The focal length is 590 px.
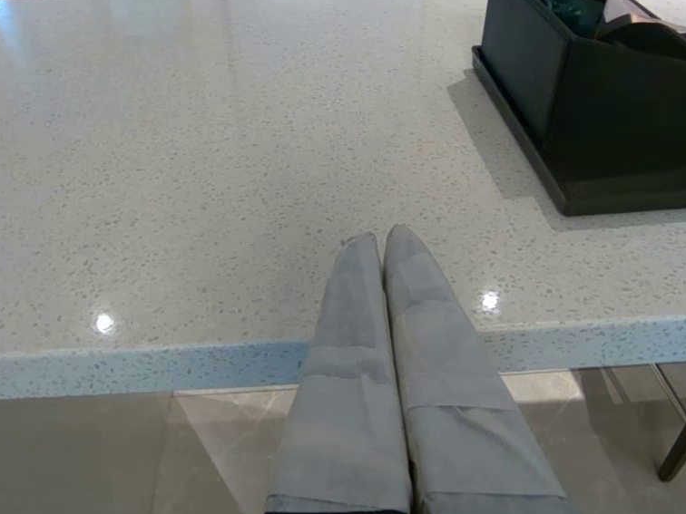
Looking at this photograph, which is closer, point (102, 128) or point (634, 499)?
point (102, 128)

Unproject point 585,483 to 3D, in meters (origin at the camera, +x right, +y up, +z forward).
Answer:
(0.472, -0.443, 1.133)

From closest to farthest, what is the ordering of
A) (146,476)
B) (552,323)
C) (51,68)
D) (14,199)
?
(552,323), (14,199), (51,68), (146,476)

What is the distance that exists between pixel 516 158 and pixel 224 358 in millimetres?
258

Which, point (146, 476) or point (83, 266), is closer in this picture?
point (83, 266)

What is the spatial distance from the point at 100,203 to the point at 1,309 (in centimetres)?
10.4

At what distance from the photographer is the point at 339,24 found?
61.4cm

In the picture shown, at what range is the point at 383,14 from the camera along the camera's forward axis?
62.9 cm

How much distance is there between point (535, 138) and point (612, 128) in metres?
0.050

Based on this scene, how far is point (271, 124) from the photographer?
0.475 metres

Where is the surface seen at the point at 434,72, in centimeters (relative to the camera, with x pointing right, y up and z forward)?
(8.1, 16.5, 53.5)

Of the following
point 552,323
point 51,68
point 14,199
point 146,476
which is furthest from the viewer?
point 146,476

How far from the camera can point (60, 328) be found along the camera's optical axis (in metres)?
0.316

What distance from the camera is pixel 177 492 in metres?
1.138

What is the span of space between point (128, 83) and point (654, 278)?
0.451 metres

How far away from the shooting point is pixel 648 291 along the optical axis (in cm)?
32.8

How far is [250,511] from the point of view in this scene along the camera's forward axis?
3.635ft

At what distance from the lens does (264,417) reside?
1.261 meters

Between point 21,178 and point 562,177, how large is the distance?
0.384 metres

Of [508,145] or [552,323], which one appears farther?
[508,145]

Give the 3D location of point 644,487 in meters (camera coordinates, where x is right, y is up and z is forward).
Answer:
(0.583, -0.446, 1.123)

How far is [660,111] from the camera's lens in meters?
0.397

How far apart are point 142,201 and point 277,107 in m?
0.151
